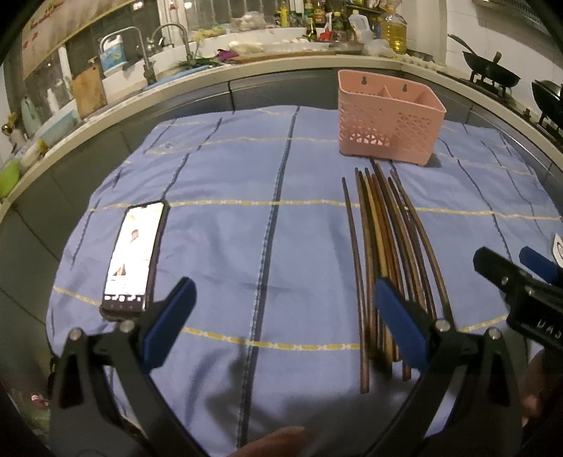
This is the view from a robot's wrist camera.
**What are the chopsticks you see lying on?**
The chopsticks are lying on the blue cloth with yellow and dark stripes that covers the table.

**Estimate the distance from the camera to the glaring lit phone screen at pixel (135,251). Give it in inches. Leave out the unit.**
8.4

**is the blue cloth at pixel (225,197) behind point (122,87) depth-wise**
No

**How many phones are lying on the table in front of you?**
There is one phone on the table.

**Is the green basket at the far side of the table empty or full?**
The basket at the far side of the table is pink rather than green, and its contents can't be seen clearly from here.

